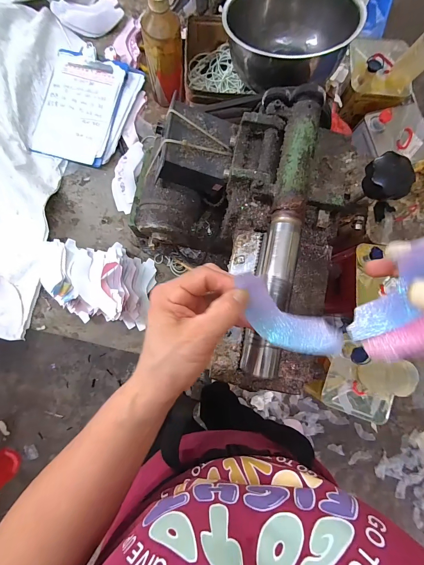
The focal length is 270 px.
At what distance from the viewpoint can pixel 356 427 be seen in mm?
1216

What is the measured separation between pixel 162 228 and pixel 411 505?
160.7cm

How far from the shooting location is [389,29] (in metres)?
1.520

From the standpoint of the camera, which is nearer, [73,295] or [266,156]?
[266,156]

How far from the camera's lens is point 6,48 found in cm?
53.1

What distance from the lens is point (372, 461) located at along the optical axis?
1210mm

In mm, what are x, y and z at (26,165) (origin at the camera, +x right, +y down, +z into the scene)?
(-352, -222, 513)

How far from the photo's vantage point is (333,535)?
162 millimetres

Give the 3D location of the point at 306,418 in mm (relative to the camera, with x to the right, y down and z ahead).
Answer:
(416, 602, 1199)

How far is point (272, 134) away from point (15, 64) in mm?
561

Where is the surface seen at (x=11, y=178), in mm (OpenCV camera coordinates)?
(-379, -195, 512)

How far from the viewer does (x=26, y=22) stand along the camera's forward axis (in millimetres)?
550

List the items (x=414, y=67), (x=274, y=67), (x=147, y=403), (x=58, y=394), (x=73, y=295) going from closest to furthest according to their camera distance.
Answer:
(x=147, y=403), (x=274, y=67), (x=73, y=295), (x=414, y=67), (x=58, y=394)

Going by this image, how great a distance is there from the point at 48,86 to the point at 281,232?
59.0 cm

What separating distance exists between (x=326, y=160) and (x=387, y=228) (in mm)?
769

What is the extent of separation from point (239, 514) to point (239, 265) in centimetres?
23.1

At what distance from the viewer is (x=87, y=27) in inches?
22.33

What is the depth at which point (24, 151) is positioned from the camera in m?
0.530

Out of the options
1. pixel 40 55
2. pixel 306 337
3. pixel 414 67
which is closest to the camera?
pixel 306 337

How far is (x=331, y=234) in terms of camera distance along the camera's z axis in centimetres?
33.6

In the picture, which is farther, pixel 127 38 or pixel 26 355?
pixel 26 355

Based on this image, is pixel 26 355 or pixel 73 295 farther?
pixel 26 355

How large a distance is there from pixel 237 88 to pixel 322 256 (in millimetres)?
343
